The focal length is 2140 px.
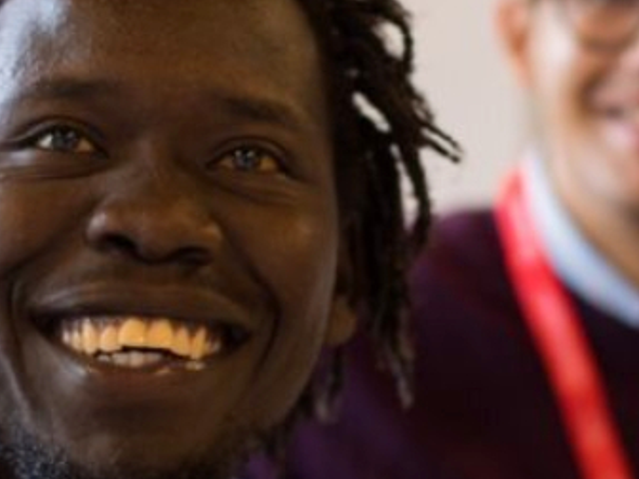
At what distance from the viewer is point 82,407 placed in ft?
3.94

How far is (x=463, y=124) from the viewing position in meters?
2.88

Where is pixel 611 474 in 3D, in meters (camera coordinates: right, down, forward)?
(0.29, 0.24, 2.14)

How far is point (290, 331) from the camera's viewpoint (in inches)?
50.2

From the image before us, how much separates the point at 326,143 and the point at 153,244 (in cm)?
18

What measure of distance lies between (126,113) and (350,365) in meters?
0.92

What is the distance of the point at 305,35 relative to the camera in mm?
1326

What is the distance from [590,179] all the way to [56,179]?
3.55 ft

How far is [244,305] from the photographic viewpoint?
1.24 meters

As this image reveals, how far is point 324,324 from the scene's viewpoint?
1.34 m

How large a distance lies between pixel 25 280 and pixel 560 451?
40.8 inches

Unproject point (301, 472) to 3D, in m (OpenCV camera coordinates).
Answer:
(-0.02, 0.23, 2.07)

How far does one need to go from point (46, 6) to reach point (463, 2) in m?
1.68

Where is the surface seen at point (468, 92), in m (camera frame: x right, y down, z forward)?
(0.20, -0.20, 2.88)

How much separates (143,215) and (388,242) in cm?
38

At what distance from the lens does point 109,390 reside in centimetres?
119

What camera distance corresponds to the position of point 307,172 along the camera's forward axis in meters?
1.28

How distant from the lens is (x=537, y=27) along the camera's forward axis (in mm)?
2269
